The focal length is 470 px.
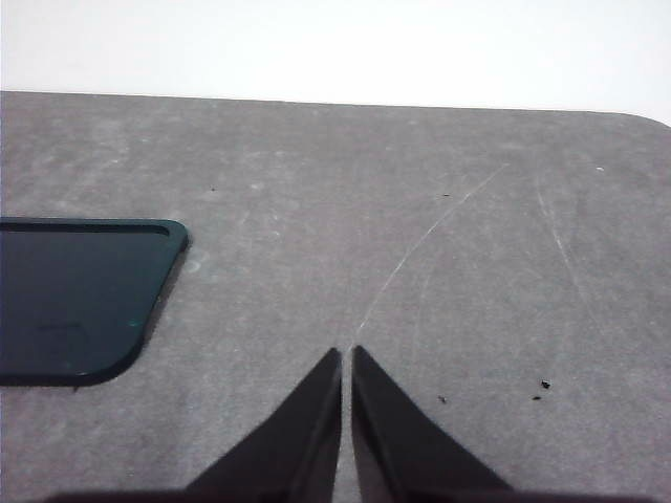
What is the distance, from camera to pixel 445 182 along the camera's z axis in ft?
1.587

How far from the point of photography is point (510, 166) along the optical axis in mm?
527

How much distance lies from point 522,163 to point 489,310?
0.276 metres

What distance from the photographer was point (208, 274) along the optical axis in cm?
33.7

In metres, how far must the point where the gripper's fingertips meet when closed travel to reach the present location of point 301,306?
0.192

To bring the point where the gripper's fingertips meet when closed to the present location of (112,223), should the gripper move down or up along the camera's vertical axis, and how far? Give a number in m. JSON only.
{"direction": "up", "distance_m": 0.051}

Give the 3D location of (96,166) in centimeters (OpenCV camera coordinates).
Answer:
(-24.6, -8.4, 47.3)

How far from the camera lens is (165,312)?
0.989 feet

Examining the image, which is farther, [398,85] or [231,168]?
[398,85]

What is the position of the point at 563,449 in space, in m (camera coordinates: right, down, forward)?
(0.108, 0.098, 0.235)

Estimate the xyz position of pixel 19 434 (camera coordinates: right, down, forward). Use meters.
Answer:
(-0.155, 0.088, 0.225)

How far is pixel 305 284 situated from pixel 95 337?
0.133m

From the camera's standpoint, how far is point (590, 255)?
38.3 centimetres

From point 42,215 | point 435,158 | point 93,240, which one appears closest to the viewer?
point 93,240

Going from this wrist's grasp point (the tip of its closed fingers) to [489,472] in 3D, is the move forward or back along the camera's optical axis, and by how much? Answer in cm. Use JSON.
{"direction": "back", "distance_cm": 5.2}

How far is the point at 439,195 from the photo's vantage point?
0.458 m

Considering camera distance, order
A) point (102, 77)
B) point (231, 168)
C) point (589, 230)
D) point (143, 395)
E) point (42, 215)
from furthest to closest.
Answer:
point (102, 77)
point (231, 168)
point (589, 230)
point (42, 215)
point (143, 395)

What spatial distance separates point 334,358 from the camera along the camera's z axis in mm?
114

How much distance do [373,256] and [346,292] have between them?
51 mm

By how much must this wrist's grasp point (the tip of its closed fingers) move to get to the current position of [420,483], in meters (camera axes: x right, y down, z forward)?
(0.010, 0.003, -0.056)

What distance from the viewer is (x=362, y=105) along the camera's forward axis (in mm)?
685

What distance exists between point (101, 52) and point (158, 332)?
51.5cm

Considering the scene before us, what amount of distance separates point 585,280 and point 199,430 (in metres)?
0.286

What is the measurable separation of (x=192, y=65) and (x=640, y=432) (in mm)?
642

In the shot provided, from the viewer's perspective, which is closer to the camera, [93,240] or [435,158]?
[93,240]

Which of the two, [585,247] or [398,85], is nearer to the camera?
[585,247]

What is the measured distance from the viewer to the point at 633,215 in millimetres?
445
